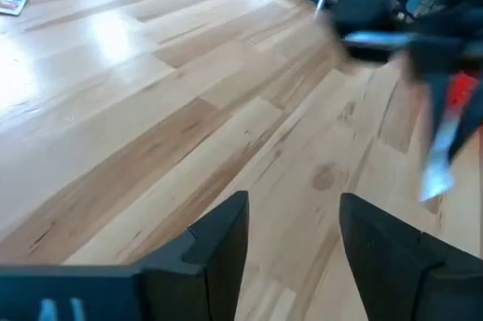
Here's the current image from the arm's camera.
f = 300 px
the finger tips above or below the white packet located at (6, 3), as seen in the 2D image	below
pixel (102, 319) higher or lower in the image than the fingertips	lower
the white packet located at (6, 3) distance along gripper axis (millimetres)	269
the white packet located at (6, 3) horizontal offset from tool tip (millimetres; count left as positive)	304
